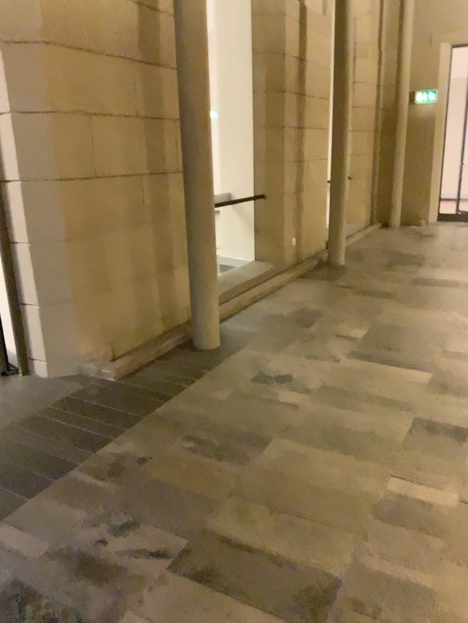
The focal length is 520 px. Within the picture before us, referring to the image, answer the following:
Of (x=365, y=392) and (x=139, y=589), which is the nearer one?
(x=139, y=589)

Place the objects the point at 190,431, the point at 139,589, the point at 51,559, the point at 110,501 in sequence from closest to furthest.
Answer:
the point at 139,589, the point at 51,559, the point at 110,501, the point at 190,431

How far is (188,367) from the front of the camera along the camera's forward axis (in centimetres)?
368

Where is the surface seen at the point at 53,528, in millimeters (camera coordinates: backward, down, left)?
(-2102, 907, 727)

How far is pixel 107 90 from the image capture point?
11.5ft

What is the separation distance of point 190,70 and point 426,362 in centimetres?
259

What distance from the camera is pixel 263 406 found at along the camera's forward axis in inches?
122

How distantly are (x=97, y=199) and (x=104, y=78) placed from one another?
81 centimetres

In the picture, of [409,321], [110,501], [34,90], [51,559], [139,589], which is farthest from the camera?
[409,321]

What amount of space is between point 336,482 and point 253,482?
0.38 metres

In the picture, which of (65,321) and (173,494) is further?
(65,321)

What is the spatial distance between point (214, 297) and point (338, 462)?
175 cm

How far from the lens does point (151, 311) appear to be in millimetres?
4254

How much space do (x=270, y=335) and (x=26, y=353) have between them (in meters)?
1.85

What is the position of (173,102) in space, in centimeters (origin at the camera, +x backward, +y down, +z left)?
(-416, -163, 48)

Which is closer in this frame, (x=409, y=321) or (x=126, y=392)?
(x=126, y=392)

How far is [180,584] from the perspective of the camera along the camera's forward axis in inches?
71.9

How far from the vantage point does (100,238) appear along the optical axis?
11.9 ft

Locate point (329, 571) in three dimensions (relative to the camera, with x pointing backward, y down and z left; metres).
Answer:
(-1.87, 0.97, -0.35)

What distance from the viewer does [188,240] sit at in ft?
13.1

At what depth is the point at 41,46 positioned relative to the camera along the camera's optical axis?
300 centimetres

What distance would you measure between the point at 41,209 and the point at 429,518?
273 centimetres

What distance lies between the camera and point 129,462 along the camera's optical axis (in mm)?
2553
